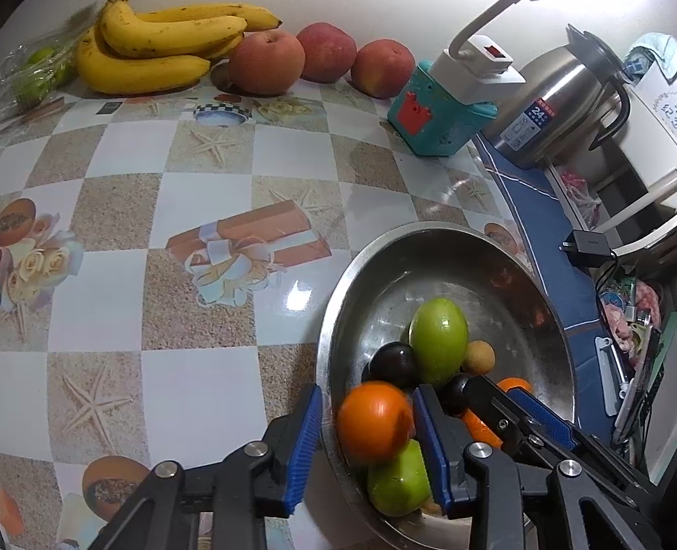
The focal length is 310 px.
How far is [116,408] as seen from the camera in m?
0.12

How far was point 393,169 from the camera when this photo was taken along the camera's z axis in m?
0.27

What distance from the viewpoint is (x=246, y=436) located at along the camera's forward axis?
138 mm

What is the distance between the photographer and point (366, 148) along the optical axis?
27.1cm

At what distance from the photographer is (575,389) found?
0.20 meters

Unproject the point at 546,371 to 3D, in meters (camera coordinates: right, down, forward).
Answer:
(0.187, 0.083, 0.221)

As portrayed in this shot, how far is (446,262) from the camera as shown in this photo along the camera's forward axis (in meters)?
0.23

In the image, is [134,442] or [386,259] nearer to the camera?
[134,442]

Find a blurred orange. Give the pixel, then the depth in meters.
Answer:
[375,421], 0.123 meters

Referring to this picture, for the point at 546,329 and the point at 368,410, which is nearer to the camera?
the point at 368,410

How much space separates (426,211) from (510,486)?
0.775 ft

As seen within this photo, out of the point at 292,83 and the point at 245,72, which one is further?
the point at 292,83

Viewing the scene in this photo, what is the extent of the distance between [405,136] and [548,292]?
0.776 feet

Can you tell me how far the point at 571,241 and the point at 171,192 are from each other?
1.557ft

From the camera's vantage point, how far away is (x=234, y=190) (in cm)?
20.1

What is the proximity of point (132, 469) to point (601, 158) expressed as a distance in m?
0.97

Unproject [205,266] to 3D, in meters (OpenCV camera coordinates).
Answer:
(-0.079, -0.006, 0.171)

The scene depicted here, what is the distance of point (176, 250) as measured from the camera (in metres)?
0.17
